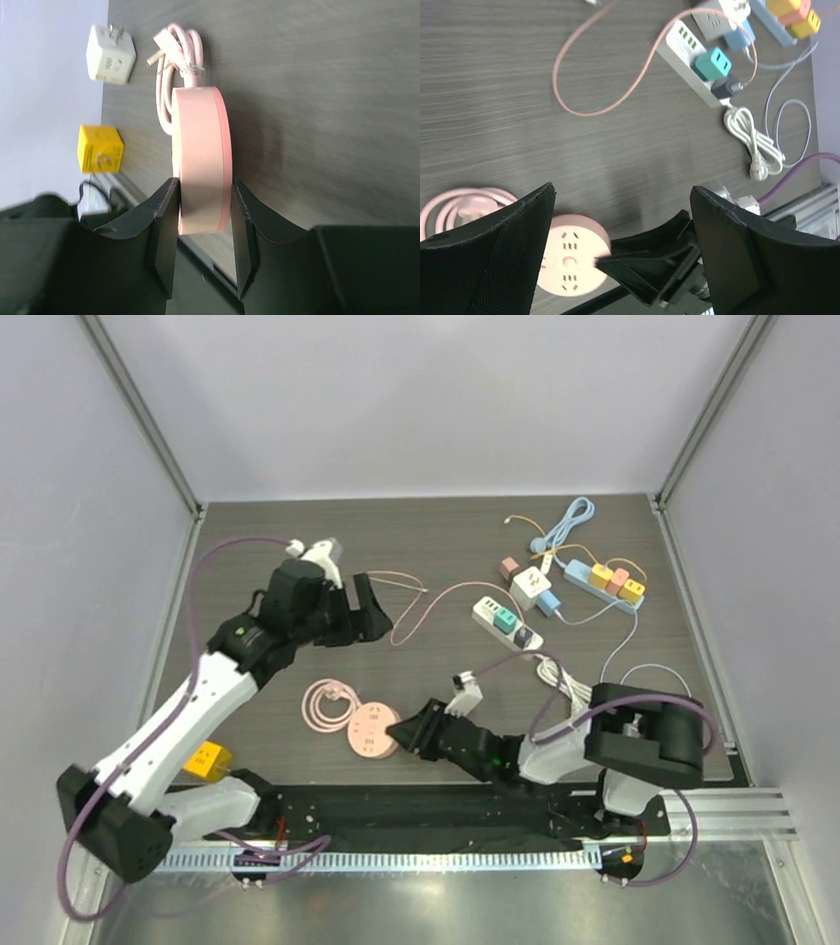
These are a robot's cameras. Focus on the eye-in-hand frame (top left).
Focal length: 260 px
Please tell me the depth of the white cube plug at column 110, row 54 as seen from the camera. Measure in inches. 14.0 in
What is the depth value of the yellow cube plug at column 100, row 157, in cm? 41.0 cm
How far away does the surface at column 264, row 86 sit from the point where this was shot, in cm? 17.2 cm
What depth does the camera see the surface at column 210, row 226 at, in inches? 5.9 in
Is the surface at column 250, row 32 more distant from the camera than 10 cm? Yes
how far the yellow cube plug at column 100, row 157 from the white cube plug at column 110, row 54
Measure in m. 0.158 m
